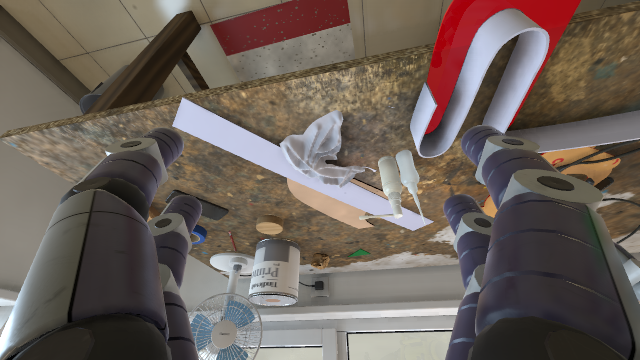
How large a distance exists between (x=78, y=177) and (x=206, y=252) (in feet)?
1.59

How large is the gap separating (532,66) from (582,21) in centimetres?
9.3

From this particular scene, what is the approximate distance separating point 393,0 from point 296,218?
35.42 inches

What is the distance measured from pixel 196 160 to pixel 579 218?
58.9 cm

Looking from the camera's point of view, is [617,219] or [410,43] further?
[410,43]

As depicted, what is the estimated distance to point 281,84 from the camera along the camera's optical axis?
40.4cm

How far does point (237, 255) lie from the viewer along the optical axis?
95.2cm

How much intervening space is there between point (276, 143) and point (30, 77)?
1292 mm

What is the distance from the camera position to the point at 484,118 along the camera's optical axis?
455 mm

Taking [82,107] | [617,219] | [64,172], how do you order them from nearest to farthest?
1. [64,172]
2. [617,219]
3. [82,107]

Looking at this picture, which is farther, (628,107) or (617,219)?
(617,219)

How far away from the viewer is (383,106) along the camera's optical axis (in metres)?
0.44

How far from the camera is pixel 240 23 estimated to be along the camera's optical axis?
101.7cm

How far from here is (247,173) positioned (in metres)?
0.58

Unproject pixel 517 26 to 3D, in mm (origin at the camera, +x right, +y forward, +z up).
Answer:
(230, 291, 179)

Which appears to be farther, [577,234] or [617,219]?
[617,219]

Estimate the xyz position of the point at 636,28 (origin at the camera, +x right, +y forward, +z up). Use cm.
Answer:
(42.7, 33.8, 20.5)

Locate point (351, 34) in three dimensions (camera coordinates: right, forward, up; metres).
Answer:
(0.132, 1.049, 0.611)

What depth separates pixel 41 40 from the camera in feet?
3.52

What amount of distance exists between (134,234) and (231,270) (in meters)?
1.02

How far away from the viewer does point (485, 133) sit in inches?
6.53

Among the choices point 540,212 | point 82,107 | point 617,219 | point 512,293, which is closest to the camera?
point 512,293

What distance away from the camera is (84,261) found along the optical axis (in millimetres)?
65
